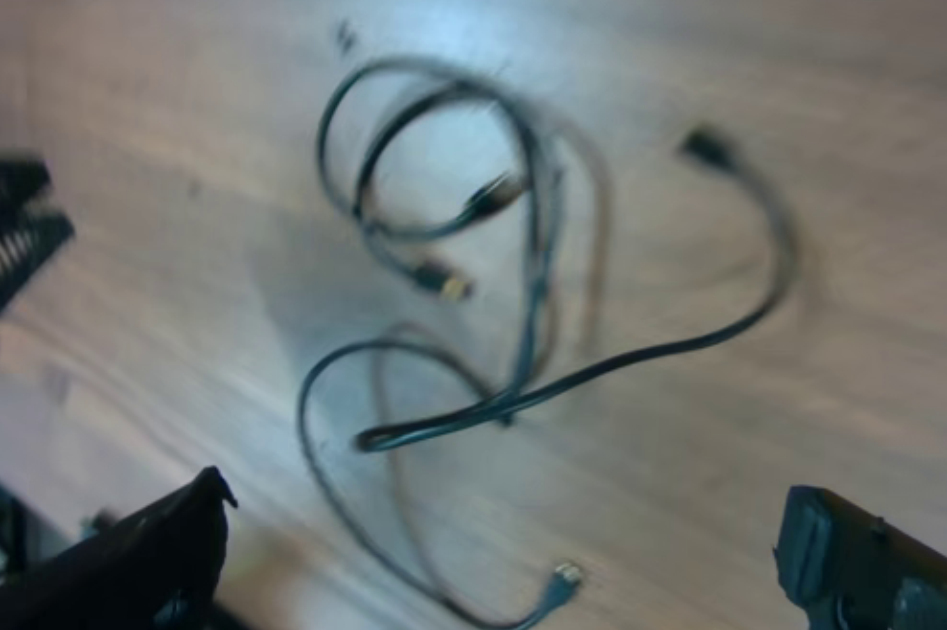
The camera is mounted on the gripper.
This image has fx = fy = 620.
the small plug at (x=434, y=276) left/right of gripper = left
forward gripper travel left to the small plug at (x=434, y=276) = 0.281m
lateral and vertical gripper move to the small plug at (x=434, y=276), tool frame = 0.050m left, 0.083m down
